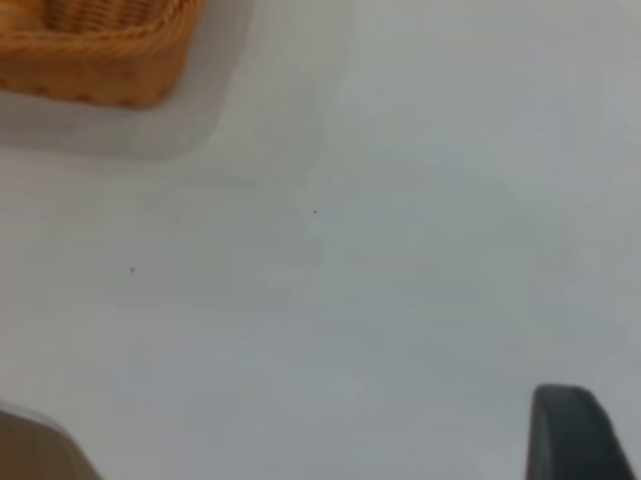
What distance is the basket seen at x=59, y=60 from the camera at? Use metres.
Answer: Around 0.430 metres
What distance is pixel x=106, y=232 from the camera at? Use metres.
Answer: Around 0.471 metres
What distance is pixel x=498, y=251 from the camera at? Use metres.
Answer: Around 0.479 metres
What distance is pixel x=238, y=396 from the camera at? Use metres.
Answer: Around 0.431 metres
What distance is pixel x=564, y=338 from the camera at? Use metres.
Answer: Around 0.456 metres
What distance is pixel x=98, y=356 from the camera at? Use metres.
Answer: Around 0.438 metres
